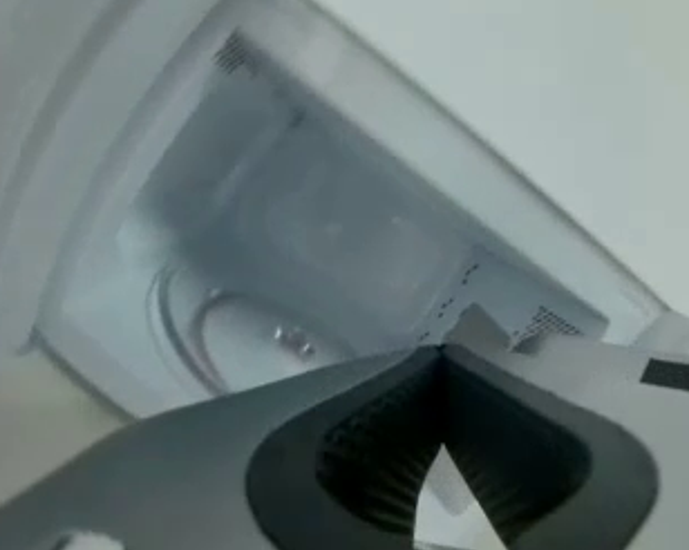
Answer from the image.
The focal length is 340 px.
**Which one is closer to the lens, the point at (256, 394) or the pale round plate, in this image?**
For the point at (256, 394) versus the pale round plate, closer to the camera is the point at (256, 394).

